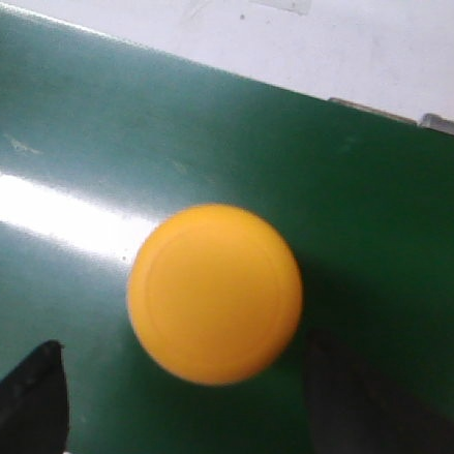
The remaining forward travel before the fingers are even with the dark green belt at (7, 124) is 9 cm.
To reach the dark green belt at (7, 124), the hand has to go left.
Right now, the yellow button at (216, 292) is 2 cm from the gripper tips.
